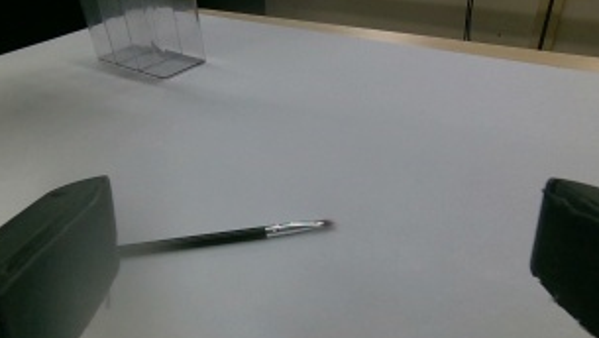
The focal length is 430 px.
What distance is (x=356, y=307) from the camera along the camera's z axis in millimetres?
185

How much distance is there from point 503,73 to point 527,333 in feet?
0.886

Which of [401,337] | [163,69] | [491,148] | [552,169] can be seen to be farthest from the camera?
[163,69]

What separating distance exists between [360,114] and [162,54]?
210 mm

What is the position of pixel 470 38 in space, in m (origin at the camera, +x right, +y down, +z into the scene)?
(0.570, -0.437, 1.437)

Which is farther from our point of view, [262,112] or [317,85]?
[317,85]

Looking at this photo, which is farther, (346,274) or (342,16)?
(342,16)

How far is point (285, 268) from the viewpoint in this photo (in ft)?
0.675

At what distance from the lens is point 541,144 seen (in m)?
0.283

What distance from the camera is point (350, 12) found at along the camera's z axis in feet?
5.256

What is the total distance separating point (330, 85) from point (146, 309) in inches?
10.05

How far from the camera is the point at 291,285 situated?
0.197 meters

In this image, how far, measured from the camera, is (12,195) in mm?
266

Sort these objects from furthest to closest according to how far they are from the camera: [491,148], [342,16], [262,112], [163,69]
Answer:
[342,16] → [163,69] → [262,112] → [491,148]

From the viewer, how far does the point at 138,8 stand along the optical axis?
0.382 meters

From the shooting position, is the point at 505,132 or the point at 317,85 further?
the point at 317,85

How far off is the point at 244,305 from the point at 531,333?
0.117 meters

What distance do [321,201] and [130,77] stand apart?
279mm

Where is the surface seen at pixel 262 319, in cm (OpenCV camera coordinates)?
(-1.6, 6.4, 18.2)

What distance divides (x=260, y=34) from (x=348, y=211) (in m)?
0.345

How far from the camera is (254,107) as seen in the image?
35.5 cm

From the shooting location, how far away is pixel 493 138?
0.292 m

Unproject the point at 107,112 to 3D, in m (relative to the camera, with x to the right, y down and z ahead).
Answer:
(-0.167, -0.048, 0.361)
